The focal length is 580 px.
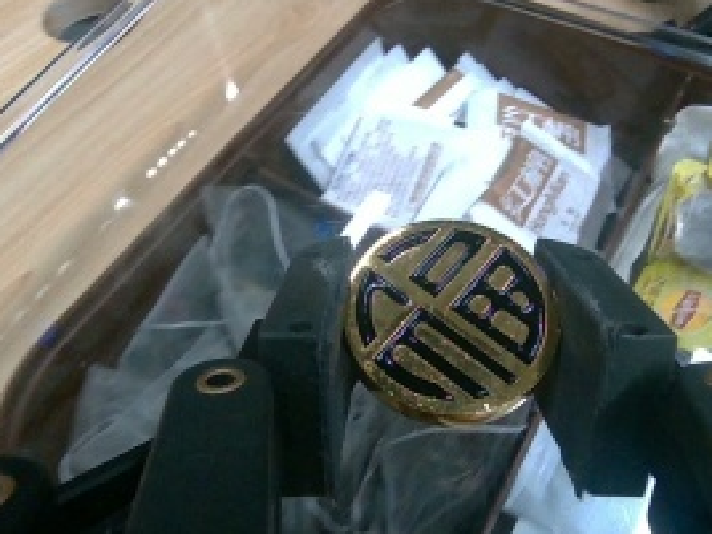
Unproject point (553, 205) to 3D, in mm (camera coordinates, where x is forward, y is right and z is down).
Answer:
(220, 77, -24)

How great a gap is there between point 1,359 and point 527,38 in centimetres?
25.2

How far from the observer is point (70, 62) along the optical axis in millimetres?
313

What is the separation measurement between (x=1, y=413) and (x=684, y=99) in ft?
0.839

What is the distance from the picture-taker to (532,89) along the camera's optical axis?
0.856 ft

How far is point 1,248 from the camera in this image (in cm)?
25.4

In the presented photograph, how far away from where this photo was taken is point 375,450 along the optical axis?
16.3 cm

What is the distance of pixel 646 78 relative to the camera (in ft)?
0.763

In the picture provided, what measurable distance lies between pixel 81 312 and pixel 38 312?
0.088 metres

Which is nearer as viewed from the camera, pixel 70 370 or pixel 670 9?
pixel 70 370

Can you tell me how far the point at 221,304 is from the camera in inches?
7.19

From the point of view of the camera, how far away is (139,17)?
1.092 ft

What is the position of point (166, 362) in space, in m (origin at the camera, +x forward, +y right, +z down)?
(0.175, -0.056, 0.029)

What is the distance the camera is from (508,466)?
149mm

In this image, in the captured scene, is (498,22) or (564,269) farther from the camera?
(498,22)

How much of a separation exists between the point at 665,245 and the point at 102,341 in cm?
18.3

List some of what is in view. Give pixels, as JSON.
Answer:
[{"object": "clear lid", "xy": [94, 150]}]

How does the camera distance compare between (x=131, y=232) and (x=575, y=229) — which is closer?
(x=575, y=229)
